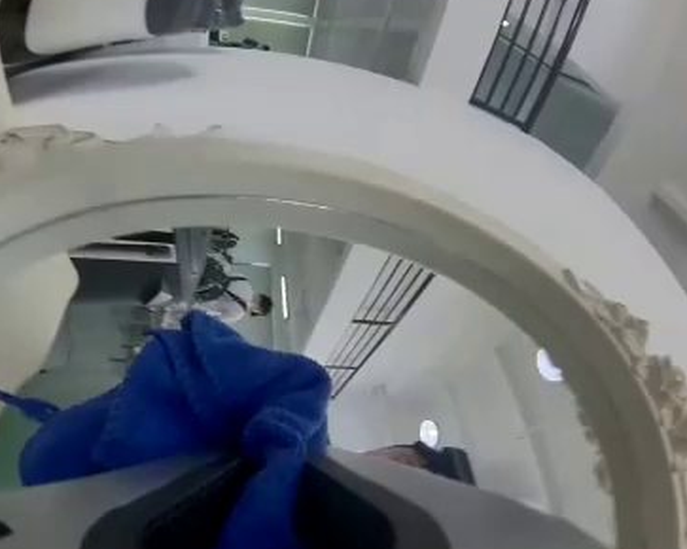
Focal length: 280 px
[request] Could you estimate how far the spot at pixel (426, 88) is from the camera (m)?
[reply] about 1.972m
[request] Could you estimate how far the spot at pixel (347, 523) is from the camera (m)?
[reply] about 0.066m
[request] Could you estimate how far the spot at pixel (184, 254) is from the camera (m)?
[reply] about 0.728m
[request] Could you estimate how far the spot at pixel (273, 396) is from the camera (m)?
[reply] about 0.099m
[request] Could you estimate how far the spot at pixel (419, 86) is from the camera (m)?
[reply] about 1.946m
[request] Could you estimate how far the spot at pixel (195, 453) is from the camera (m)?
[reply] about 0.080m
